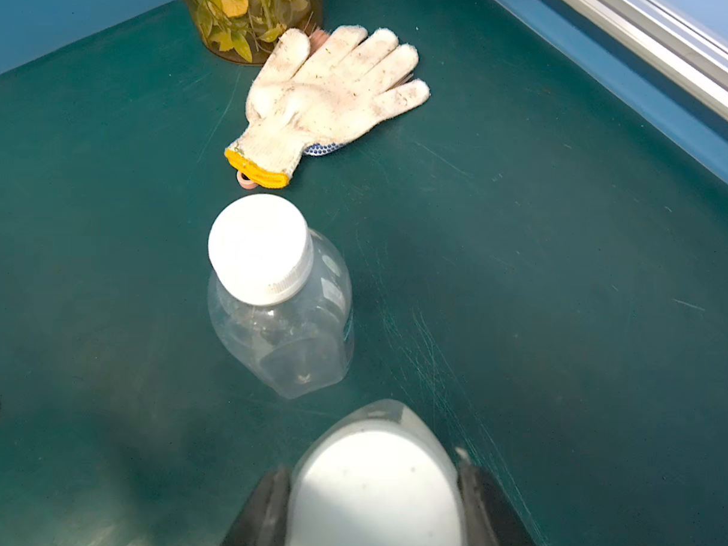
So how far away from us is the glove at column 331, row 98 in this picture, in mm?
About 379 mm from the camera.
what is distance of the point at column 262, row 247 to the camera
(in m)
Somewhere near 0.156 m.
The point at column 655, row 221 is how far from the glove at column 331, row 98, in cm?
Looks like 31.4 cm.
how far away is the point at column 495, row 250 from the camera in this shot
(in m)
Depth: 0.346 m.
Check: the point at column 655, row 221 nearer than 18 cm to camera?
no
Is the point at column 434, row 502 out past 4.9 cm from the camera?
yes
